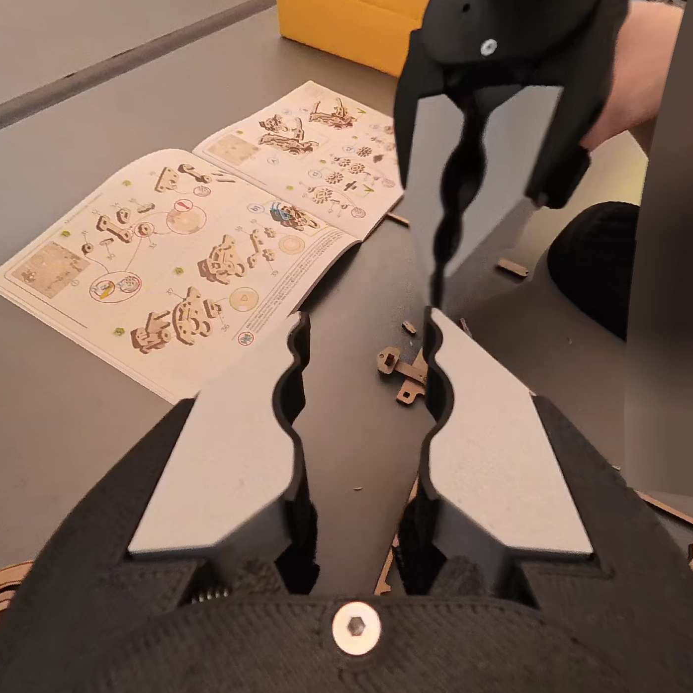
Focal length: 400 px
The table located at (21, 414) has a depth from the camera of 7 in.
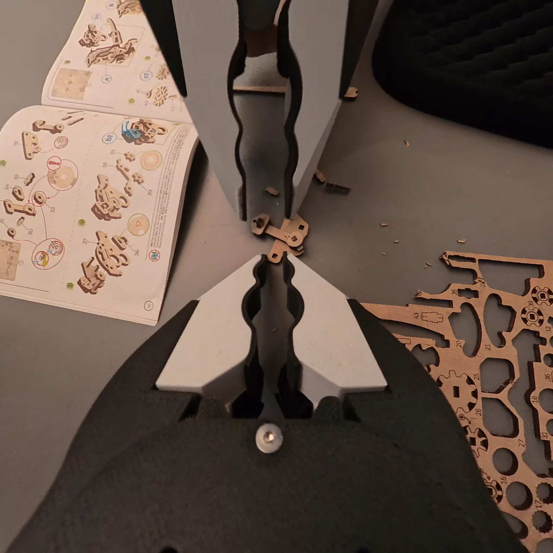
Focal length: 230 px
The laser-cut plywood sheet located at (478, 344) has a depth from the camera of 5 in.
